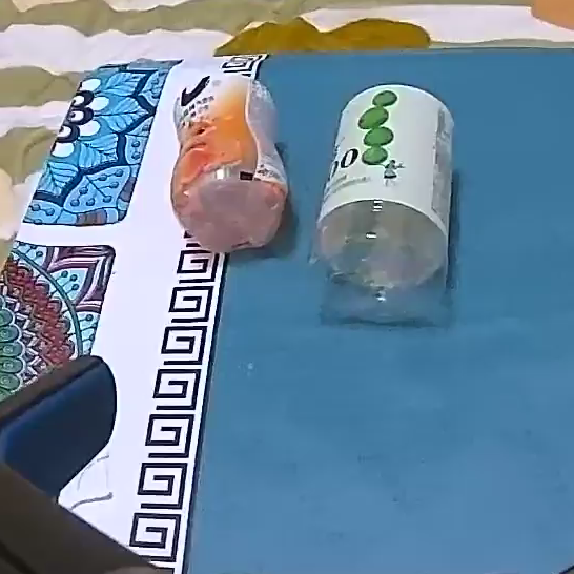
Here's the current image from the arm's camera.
Do you think the orange cup near (x=228, y=164) is narrow enough for the gripper fingers if they open to 3 centimeters? no
If the camera stays put, does the blue cloth near (x=540, y=191) need to go right or left to end up horizontally centred? left
In the wrist camera image, does the orange cup near (x=228, y=164) need to be moved right or left to be at the white-and-green cup near (x=387, y=196)? right
